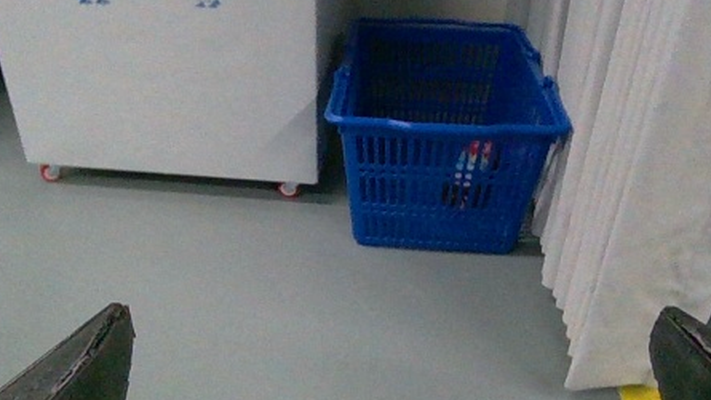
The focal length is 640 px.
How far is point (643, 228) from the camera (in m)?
0.627
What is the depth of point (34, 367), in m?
0.084
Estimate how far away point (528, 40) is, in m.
1.060
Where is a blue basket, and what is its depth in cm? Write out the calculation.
Position in the image: (449, 170)
Endpoints: (341, 131), (557, 140)
Size in pixels = sqrt((557 - 341)^2 + (140 - 131)^2) = 216 px
True size ≈ 28.4 cm
Depth = focal length * true size / size in pixels = 640 * 28.4 / 216 = 84.1 cm
